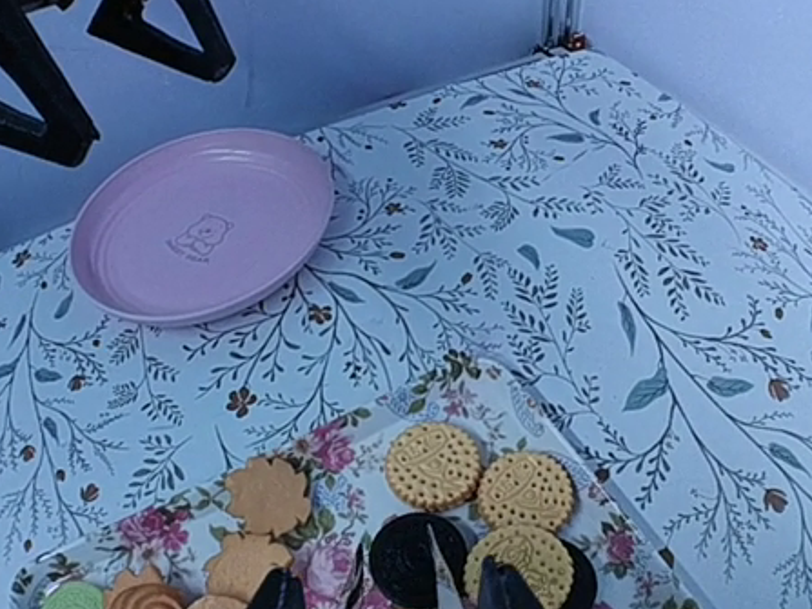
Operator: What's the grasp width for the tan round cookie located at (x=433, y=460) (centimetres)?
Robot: Roughly 4.7 cm
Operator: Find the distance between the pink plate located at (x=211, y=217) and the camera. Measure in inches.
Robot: Roughly 17.6 in
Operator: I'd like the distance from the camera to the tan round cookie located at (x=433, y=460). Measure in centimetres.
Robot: Roughly 29.8 cm
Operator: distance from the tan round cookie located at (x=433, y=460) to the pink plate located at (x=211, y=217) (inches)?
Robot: Roughly 10.0 in
